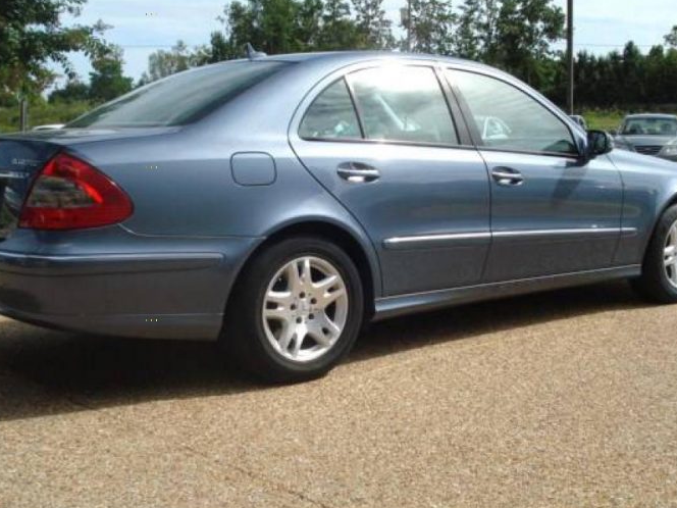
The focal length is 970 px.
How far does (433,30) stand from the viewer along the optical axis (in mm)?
46707

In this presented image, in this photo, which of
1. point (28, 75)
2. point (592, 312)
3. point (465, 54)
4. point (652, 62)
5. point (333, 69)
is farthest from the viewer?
point (652, 62)

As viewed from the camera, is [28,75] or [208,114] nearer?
[208,114]

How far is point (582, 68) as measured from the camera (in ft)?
235

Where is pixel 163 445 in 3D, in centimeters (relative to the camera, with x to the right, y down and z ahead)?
(-64, 70, 356)

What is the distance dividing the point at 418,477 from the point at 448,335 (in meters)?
2.20

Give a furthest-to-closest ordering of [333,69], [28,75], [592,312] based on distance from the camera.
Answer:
1. [28,75]
2. [592,312]
3. [333,69]

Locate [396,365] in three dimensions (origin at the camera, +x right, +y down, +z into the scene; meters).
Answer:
(0.28, 0.55, 4.74)

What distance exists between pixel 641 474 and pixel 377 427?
1003 millimetres

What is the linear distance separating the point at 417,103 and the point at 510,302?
188cm

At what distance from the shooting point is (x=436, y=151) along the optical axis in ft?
16.2

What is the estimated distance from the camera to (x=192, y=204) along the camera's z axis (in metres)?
4.00

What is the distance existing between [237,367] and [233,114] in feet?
3.94

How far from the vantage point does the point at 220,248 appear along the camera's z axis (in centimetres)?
407

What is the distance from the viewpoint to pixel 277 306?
4297 millimetres

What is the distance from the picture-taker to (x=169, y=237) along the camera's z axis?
156 inches

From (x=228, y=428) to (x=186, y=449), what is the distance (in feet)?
0.88

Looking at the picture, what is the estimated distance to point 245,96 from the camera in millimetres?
4375

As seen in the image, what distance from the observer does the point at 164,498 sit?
3068mm

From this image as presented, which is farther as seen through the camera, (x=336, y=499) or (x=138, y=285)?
(x=138, y=285)

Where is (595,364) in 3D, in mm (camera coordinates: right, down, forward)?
(1263, 543, 4748)

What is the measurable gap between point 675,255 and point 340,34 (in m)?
44.1

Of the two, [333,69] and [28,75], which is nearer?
[333,69]
